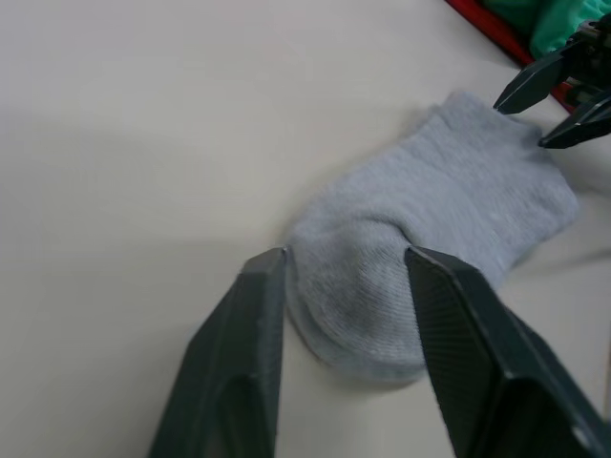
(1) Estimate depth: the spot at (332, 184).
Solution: Roughly 15cm.
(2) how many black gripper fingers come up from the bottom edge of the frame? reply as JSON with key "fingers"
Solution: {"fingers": 2}
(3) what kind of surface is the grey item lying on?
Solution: Plain, smooth off-white surface
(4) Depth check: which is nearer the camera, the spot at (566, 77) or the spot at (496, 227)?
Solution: The spot at (496, 227), it seems.
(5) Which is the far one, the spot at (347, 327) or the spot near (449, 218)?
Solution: The spot near (449, 218) sits farther back.
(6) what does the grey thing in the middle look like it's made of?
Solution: It looks like soft knitted fabric.
